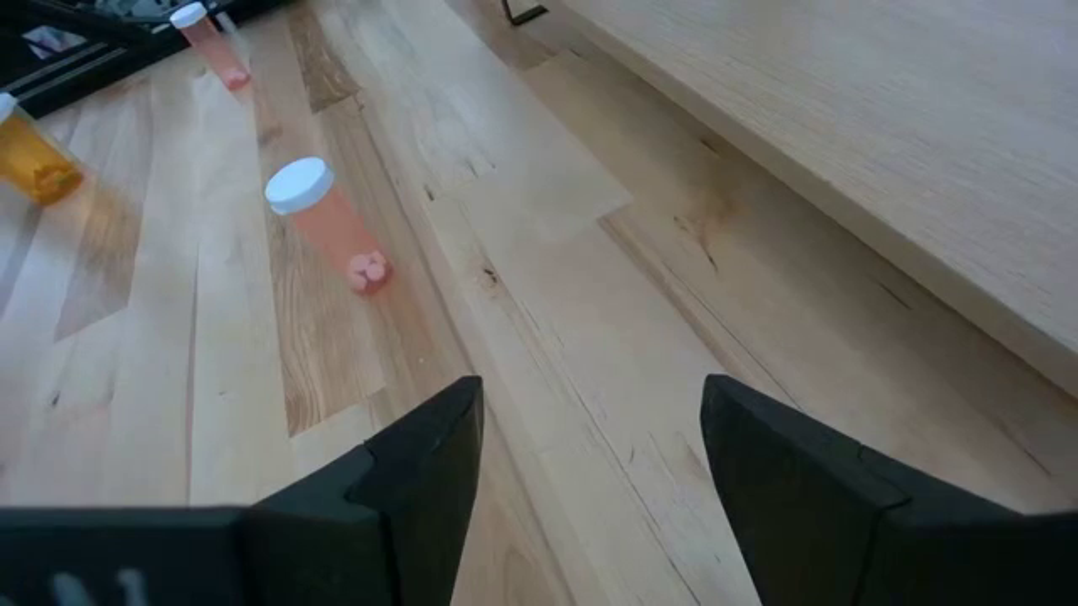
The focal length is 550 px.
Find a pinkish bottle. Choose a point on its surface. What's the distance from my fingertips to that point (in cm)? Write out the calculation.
Where the fingertips would meet: pixel (599, 396), depth ≈ 10.9 cm
Pinkish bottle: pixel (329, 219), depth ≈ 23.1 cm
Forward = object depth - fingertip depth = 23.1 - 10.9 = 12.2 cm
Right of the fingertips ≈ -10.3 cm
Down from the fingertips ≈ -5.4 cm
Straight-line distance = √(forward² + right² + down²) = √(12.2² + (-10.3)² + (-5.4)²) = 16.9 cm
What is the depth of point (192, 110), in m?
0.467
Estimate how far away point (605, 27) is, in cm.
25.6
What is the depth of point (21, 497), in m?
0.240
